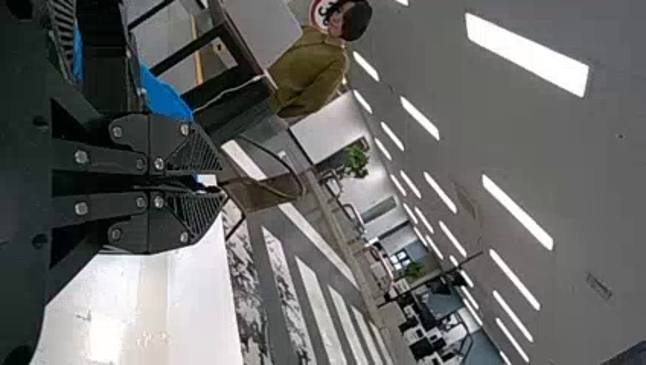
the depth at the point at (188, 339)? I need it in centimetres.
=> 43.2 cm
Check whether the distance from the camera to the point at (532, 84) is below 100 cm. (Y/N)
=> N
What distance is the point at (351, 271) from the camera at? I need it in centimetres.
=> 664.6 cm
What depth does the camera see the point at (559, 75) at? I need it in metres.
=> 2.425 m
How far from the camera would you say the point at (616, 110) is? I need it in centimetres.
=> 220.9 cm
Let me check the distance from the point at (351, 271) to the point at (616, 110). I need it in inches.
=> 205.2 in
